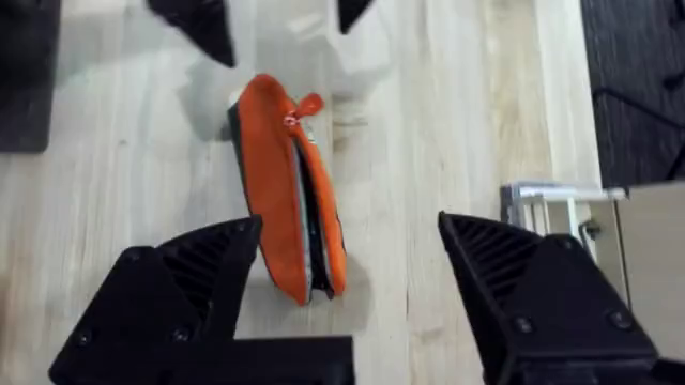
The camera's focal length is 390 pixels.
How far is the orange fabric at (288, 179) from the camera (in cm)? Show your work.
True size ≈ 21.0 cm
Endpoints: (273, 78), (306, 298)
Size in pixels = √((306 - 273)² + (298 - 78)²) = 222 px
Distance = focal length · true size / size in pixels = 390 · 21.0 / 222 = 36.9 cm
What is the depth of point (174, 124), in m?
0.42
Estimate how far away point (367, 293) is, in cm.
45.1
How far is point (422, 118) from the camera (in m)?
0.51
